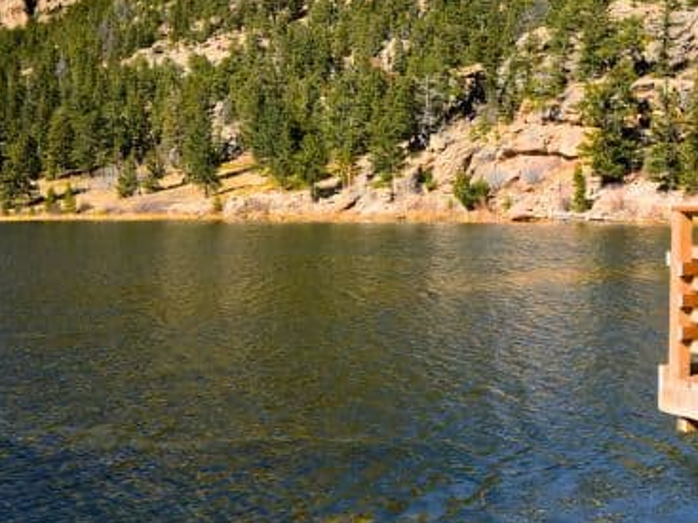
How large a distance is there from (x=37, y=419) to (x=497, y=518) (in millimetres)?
15264

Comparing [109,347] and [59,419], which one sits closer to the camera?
[59,419]

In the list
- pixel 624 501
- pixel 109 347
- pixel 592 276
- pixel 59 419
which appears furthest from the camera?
pixel 592 276

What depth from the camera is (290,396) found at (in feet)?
94.4

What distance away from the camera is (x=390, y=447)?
2327cm

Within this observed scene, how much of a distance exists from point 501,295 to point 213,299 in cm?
1781

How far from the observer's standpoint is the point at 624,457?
22.4m

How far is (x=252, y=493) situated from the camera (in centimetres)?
1969

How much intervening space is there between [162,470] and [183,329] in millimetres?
20504

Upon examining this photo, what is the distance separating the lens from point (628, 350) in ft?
117

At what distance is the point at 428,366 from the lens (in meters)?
32.9

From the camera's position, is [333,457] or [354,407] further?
[354,407]

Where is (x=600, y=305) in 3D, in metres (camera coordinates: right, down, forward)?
(14.01, 2.47, 47.36)

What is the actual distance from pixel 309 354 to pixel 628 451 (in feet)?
50.9

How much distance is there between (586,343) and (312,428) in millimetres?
16678

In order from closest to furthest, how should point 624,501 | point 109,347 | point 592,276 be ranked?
point 624,501 → point 109,347 → point 592,276

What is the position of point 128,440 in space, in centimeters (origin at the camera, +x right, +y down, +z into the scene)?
(-649, 527, 2372)

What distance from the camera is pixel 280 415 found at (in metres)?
26.5

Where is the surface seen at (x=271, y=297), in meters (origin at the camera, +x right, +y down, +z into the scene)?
(-4.99, 2.32, 51.72)

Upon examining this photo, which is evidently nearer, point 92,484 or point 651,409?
point 92,484

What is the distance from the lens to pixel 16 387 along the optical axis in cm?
2991

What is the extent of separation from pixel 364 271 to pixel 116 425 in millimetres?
41484

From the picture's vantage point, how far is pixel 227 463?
21888mm
